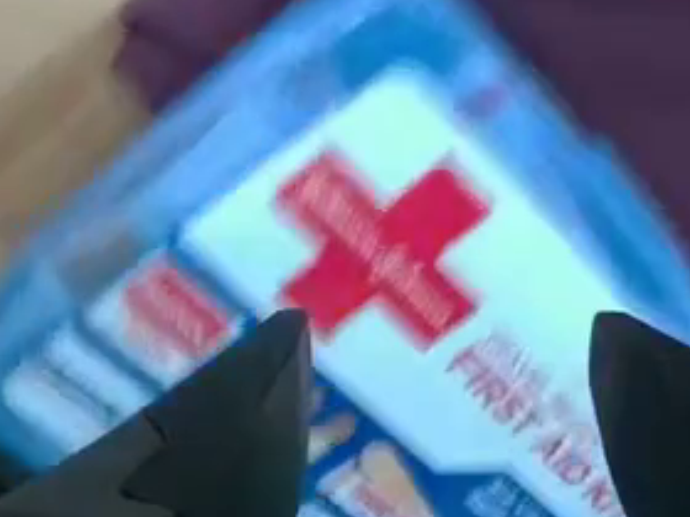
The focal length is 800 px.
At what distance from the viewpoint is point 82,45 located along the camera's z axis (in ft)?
0.66

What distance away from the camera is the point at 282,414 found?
86mm

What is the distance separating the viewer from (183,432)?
0.236 feet

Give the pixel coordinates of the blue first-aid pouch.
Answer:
(353, 336)

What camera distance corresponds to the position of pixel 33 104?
200mm

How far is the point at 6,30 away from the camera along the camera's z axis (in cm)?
19.3

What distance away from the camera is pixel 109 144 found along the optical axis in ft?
0.68

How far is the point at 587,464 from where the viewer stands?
185mm
